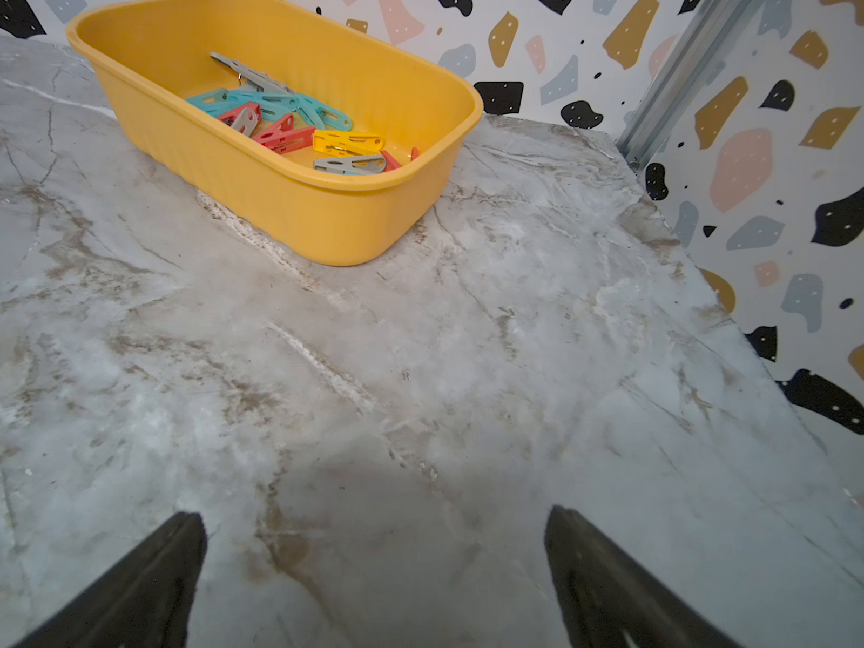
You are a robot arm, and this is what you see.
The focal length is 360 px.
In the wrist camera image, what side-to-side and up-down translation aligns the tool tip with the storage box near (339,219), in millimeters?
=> 21 mm to the left; 49 mm up
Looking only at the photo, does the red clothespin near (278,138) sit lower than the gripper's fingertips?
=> no
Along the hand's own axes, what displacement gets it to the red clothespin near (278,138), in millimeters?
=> 75 mm to the left; 81 mm up; 232 mm forward
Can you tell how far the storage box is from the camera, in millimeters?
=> 182 mm
